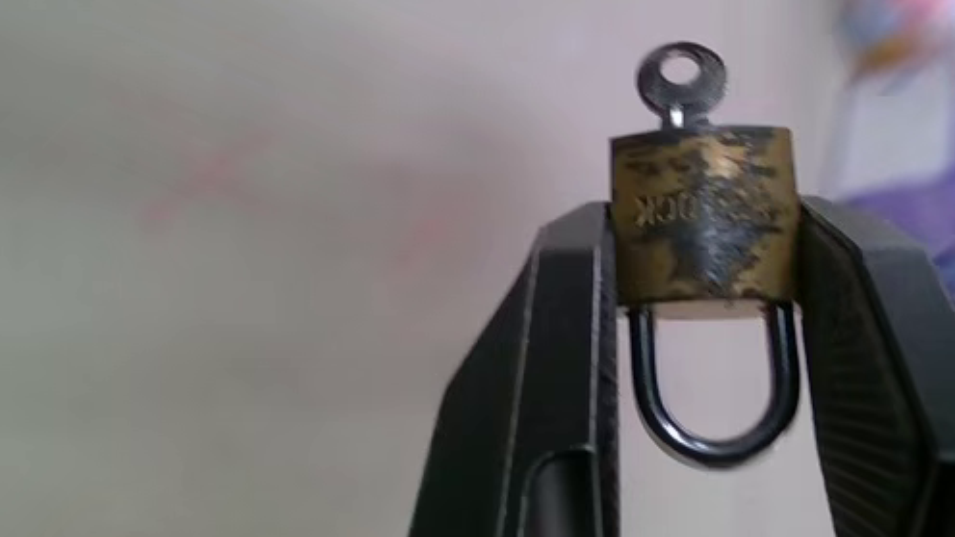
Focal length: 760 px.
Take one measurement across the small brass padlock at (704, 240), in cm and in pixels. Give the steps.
Actual size: about 5.6 cm
Edge pixels: (704, 49), (704, 464)
Apparent size = 464 - 49 = 415 px
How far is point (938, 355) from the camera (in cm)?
6.3
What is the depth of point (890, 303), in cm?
6.8
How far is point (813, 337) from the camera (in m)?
0.083
